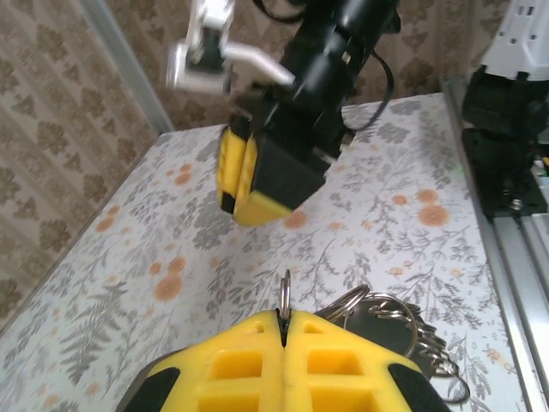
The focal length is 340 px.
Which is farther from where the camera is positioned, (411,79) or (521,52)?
(411,79)

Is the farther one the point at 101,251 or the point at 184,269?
the point at 101,251

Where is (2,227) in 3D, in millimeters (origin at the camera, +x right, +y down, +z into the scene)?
(-479, 37, 575)

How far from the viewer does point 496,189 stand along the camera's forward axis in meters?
0.455

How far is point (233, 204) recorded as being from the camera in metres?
0.269

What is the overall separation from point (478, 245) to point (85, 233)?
0.692 m

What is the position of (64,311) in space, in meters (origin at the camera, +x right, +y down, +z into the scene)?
(-0.342, 0.168, 0.532)

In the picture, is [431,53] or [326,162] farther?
[431,53]

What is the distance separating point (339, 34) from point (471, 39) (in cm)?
58.4

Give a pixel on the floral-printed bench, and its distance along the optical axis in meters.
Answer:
(129, 284), 0.535 meters

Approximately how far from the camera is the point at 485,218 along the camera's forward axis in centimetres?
43.8

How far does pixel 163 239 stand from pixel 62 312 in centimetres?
19.2

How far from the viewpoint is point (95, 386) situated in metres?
0.420

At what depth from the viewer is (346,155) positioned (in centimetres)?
61.8

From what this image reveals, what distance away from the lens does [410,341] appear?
34.4 centimetres

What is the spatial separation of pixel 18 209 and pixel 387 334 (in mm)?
652

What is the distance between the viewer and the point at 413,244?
17.35 inches

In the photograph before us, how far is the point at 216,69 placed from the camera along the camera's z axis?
20.1 cm
